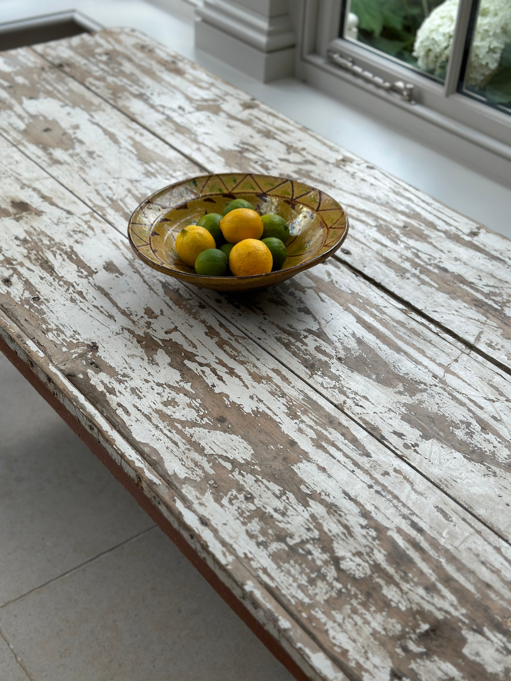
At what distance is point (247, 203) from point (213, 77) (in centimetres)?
76

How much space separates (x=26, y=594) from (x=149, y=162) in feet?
2.89

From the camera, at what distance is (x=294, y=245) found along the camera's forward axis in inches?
41.2

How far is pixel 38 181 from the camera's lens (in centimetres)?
127

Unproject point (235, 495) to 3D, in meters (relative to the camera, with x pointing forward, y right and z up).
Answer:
(0.75, -0.02, -0.17)

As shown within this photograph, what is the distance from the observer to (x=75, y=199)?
123 cm

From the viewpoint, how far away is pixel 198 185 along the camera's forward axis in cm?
114

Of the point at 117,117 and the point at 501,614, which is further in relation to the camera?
the point at 117,117

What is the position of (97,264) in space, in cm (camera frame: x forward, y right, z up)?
(108, -26, 12)

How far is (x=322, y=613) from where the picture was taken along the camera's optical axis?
639 millimetres

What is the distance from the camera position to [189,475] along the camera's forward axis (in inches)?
30.1

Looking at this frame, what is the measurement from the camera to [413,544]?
2.31 feet

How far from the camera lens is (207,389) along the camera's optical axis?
0.88 metres

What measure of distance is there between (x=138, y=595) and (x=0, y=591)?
266mm

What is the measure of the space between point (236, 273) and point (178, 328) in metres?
0.12

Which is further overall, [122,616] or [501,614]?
[122,616]

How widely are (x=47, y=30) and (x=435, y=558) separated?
2.20m

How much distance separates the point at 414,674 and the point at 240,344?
485mm

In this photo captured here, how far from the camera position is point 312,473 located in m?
0.77

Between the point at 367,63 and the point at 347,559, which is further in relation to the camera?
the point at 367,63

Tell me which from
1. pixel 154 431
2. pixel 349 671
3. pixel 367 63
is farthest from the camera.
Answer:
pixel 367 63

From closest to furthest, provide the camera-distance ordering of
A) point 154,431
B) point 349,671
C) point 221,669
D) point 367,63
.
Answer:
point 349,671 < point 154,431 < point 221,669 < point 367,63

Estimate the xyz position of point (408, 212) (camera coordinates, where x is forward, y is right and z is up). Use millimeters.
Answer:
(1226, 281, 235)
